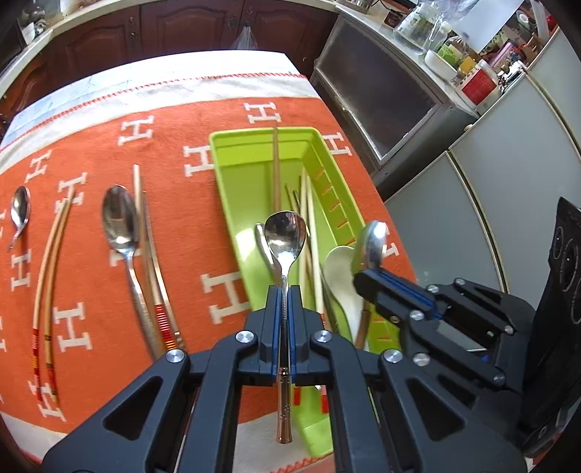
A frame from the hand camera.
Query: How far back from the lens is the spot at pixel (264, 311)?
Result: Approx. 98 mm.
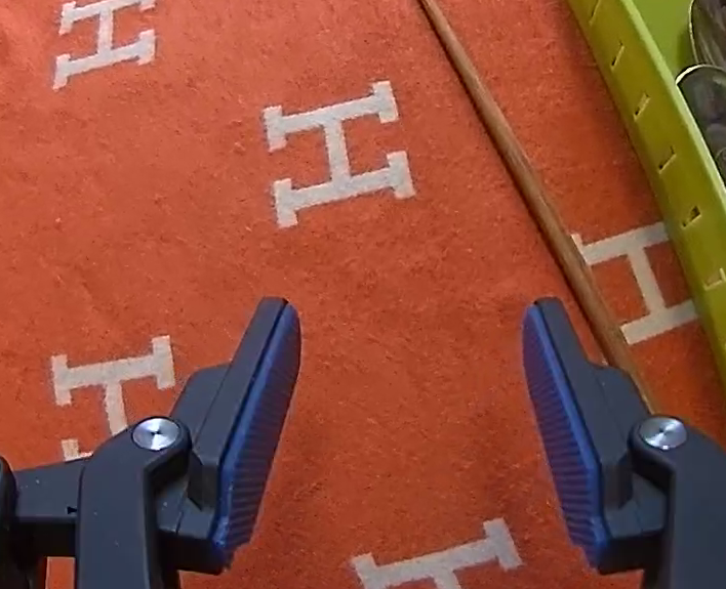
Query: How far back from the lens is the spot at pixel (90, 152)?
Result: Approx. 215 mm.
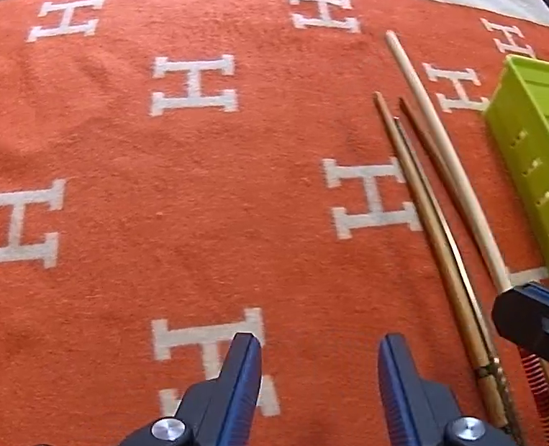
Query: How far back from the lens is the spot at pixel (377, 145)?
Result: Approx. 235 mm.
